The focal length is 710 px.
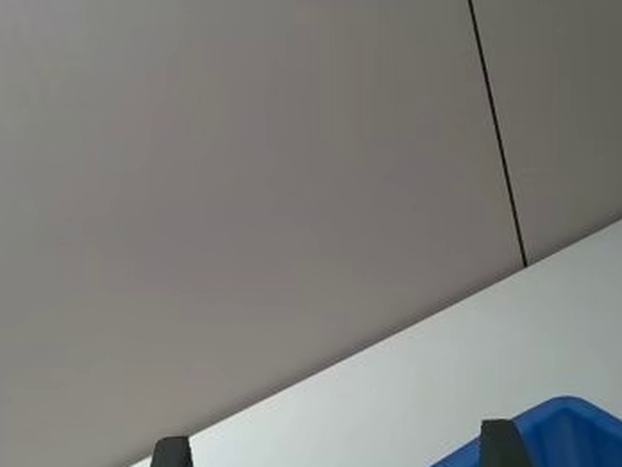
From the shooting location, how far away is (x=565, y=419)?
15.12 inches

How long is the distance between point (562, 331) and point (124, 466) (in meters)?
0.375

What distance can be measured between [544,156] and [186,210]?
0.371 meters

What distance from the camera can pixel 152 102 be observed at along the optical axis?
1.705 feet

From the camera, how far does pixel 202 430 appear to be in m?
0.598

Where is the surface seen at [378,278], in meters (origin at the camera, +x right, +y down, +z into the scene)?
(0.061, 0.041, 0.648)

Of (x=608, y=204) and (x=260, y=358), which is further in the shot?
(x=608, y=204)

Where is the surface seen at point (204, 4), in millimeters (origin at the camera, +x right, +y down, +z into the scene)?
(-80, -172, 525)

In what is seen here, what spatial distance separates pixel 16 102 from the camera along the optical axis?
47.9 cm

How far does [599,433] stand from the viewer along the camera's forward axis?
367 millimetres

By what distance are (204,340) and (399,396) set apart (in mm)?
165

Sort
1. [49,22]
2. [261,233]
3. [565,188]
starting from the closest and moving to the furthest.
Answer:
1. [49,22]
2. [261,233]
3. [565,188]

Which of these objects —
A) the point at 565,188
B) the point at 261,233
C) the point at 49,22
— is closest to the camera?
the point at 49,22

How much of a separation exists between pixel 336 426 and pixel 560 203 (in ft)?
1.155

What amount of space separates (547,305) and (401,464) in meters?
0.227

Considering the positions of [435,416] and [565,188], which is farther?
[565,188]

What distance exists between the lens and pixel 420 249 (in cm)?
66.3

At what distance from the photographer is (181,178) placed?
0.542 meters

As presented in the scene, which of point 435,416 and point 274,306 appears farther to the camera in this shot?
point 274,306

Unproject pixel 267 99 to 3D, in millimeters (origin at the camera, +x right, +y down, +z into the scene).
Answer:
(-35, -107, 560)

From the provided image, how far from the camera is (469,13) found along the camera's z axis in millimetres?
631

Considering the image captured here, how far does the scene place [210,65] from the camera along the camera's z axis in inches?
21.01

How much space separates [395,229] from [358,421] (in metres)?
0.189
